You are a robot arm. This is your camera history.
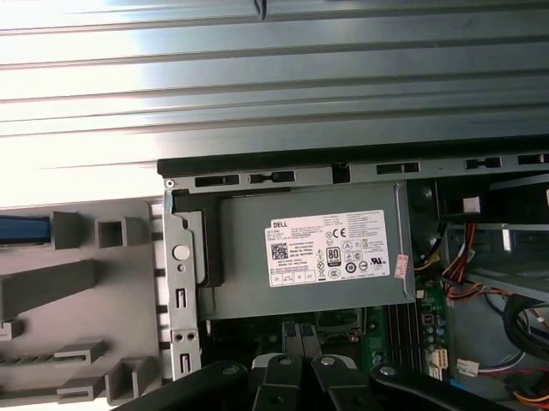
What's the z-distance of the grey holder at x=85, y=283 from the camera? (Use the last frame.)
About 345 millimeters.
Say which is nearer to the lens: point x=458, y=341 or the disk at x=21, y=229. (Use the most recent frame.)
the disk at x=21, y=229
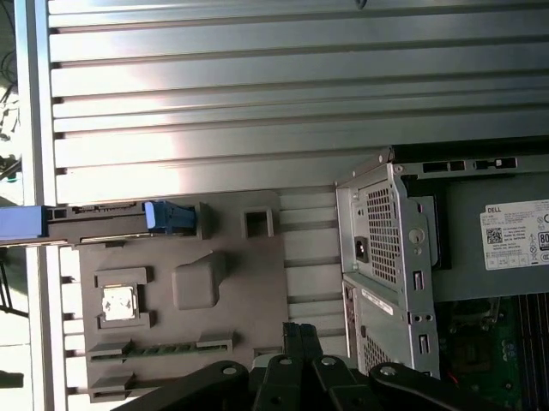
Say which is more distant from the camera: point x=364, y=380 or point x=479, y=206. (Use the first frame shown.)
Farther: point x=479, y=206
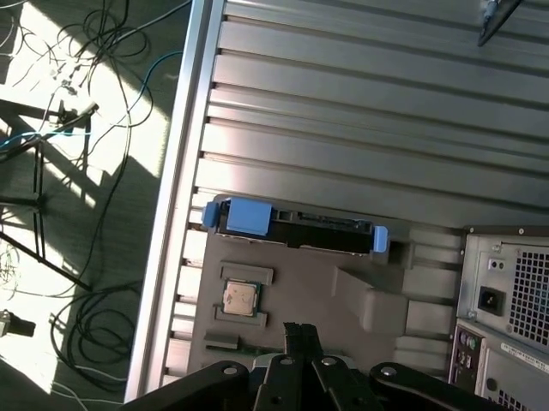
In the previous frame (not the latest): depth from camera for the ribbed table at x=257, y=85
The depth is 382 millimeters.
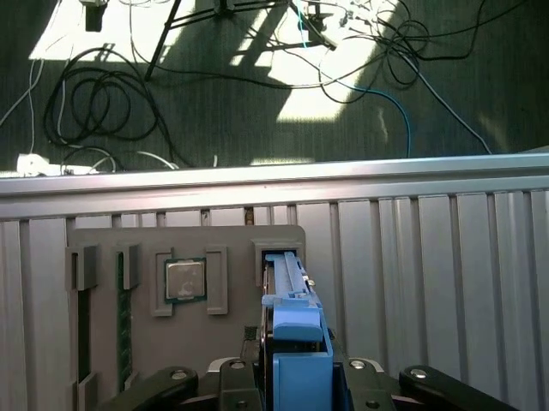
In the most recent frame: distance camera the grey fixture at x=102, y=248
About 293 millimeters.
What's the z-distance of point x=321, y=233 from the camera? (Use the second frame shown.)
I'd say 377 millimeters.
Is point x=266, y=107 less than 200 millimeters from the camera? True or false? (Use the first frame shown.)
False.
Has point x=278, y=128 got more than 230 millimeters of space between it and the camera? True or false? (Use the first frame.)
True.
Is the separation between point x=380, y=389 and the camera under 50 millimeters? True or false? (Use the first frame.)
False.
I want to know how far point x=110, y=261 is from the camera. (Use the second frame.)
About 362 millimeters from the camera.
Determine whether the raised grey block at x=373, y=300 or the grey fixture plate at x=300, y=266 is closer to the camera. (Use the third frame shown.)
I'd say the raised grey block.
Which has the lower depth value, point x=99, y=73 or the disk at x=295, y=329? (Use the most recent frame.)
The disk at x=295, y=329, by the look of it.
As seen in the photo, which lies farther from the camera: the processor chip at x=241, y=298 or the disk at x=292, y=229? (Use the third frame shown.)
Looks like the processor chip.
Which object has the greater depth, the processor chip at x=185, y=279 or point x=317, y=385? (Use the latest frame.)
I'd go with the processor chip at x=185, y=279.
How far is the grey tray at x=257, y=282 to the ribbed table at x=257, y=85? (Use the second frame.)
~220 millimeters
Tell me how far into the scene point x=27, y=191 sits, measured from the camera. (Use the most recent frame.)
It's roughly 300 millimeters from the lens.
